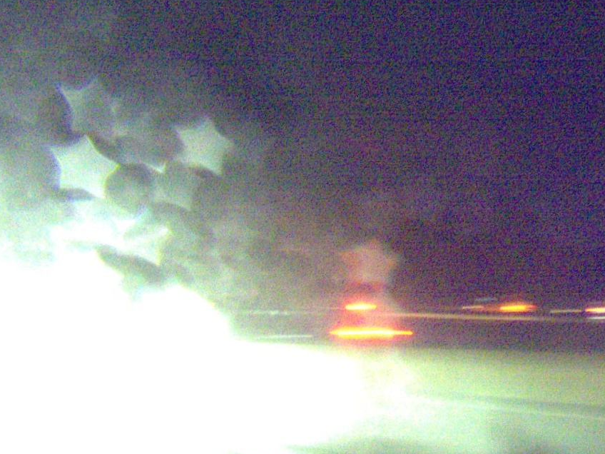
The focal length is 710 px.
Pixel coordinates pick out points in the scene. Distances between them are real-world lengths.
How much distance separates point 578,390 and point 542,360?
2.83 feet

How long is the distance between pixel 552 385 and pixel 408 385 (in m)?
3.05

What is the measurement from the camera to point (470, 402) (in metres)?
11.6

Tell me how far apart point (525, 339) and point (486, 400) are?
3273 mm

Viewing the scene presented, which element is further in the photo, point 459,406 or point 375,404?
point 375,404

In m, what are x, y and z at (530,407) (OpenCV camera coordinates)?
(3.55, 2.74, 10.58)

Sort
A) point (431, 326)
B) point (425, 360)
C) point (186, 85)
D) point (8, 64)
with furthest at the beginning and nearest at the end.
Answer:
point (431, 326) → point (425, 360) → point (186, 85) → point (8, 64)

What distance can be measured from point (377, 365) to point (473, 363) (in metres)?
2.38

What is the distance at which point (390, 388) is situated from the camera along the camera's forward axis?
13.4m

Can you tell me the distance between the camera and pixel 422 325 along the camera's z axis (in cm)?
2562

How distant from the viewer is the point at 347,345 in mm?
18517

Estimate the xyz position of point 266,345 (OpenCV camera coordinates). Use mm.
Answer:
(-851, 2784, 17266)

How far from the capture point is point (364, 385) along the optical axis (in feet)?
45.8

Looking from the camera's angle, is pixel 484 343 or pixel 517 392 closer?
pixel 517 392

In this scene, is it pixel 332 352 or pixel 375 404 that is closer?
pixel 375 404

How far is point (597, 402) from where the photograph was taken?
10.2 m

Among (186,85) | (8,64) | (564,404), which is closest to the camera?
(8,64)

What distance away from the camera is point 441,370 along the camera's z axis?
507 inches

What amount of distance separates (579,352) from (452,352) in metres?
2.74

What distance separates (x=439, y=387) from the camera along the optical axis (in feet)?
41.7

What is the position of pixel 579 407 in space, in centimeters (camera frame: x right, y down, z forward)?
(428, 270, 1035)

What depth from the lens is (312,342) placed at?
771 inches

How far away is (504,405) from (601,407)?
1471mm
